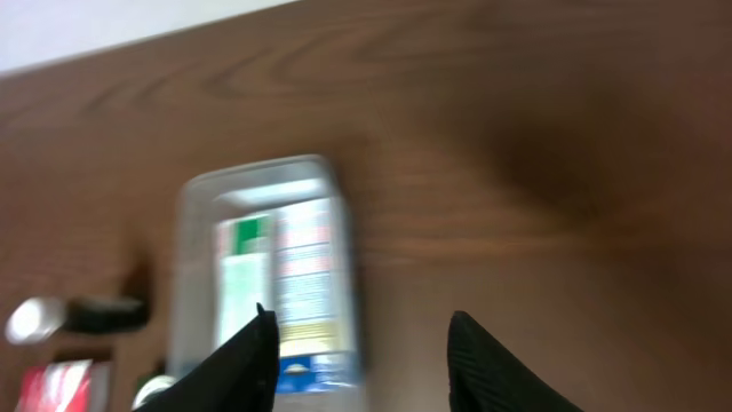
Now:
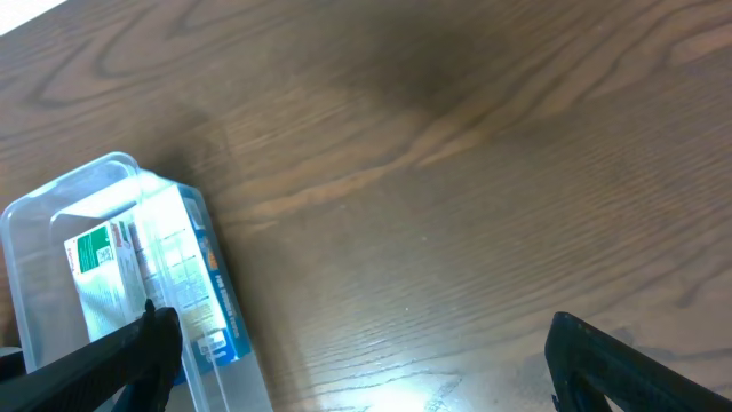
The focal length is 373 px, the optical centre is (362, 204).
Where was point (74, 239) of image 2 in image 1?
[231, 221]
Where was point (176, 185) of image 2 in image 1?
[336, 198]
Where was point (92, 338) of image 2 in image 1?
[218, 323]
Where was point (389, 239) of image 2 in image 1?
[532, 314]
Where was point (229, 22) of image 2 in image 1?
[414, 61]
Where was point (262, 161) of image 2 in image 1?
[415, 198]
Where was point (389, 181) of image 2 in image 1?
[545, 255]
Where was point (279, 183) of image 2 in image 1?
[428, 224]
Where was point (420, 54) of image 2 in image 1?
[605, 139]
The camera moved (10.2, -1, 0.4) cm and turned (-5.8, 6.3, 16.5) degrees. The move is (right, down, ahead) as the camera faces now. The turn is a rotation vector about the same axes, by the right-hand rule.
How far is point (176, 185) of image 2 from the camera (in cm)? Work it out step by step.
In image 1: (336, 198)
Lens distortion: small
With the camera's turn undone = (336, 198) rotated by (5.8, -6.3, -16.5) degrees = (288, 174)
Disparity in x = 288 - 176 = 112 px
Pixels from centre = 288 - 362 = -74 px
Depth = (focal length * move right - pixels from centre * move ahead) / disparity = (373 * 10.2 - (-74) * 0.4) / 112 = (3804.6 - (-29.6)) / 112 = 3834.2 / 112 = 34.2 cm
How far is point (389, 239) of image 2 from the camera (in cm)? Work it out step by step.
In image 1: (532, 314)
Lens distortion: small
With the camera's turn undone = (532, 314) rotated by (5.8, -6.3, -16.5) degrees = (500, 227)
Disparity in x = 500 - 389 = 111 px
Pixels from centre = 500 - 362 = 138 px
Depth = (focal length * move right - pixels from centre * move ahead) / disparity = (373 * 10.2 - 138 * 0.4) / 111 = (3804.6 - 55.2) / 111 = 3749.4 / 111 = 33.8 cm
